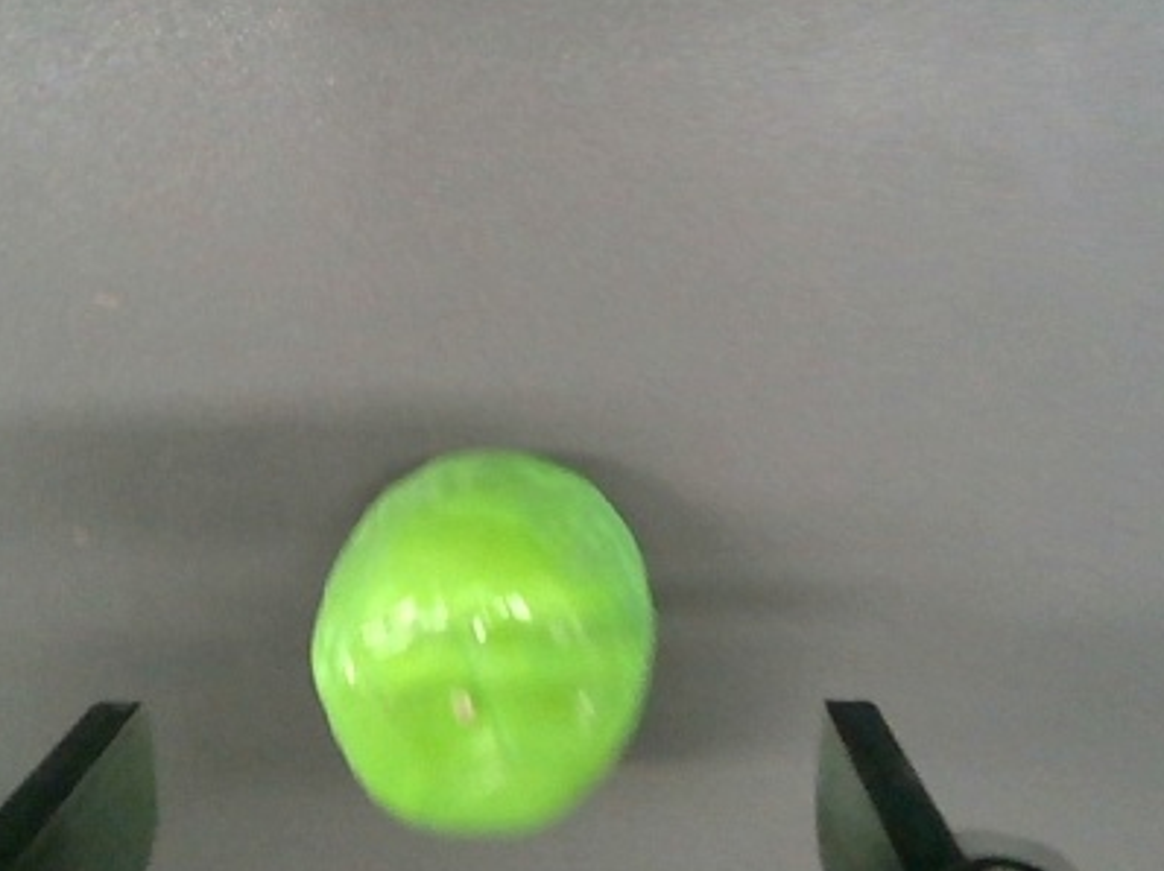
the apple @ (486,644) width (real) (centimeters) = 7
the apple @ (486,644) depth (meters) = 0.20
